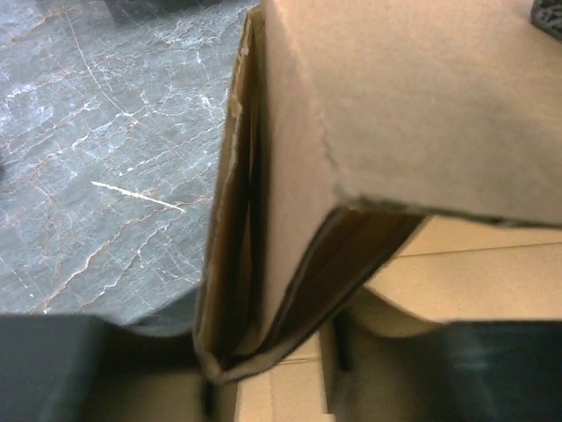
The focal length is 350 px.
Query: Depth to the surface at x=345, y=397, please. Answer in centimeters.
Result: The surface at x=345, y=397 sits about 7.1 cm away.
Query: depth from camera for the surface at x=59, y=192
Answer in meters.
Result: Roughly 0.232 m from the viewpoint.
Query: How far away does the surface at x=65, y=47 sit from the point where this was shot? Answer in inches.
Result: Roughly 10.6 in.
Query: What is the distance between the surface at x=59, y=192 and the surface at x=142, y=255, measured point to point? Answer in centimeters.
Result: 7.4 cm
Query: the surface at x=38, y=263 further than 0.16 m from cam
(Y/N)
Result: Y
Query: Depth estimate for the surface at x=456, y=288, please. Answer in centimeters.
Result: It's about 23.0 cm away.
